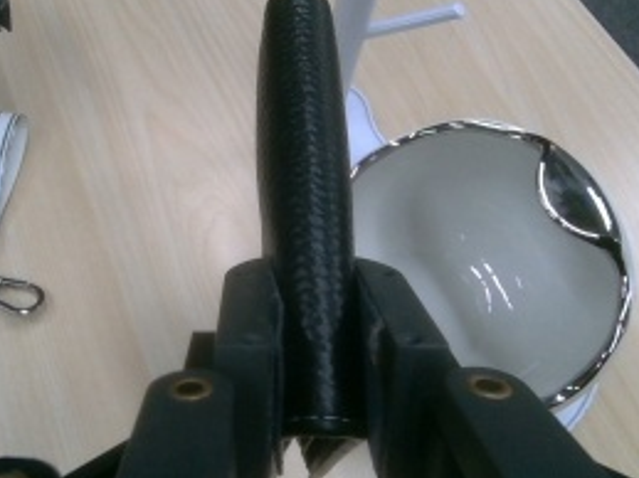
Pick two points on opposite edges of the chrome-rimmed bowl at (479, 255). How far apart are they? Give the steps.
Physical span ≈ 11.9 cm
Opposite edges: (402, 139), (609, 357)
Span in the image = sqrt((609 - 402)^2 + (357 - 139)^2) = 301 px
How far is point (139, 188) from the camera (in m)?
0.323
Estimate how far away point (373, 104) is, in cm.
36.3
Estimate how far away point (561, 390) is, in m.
0.200
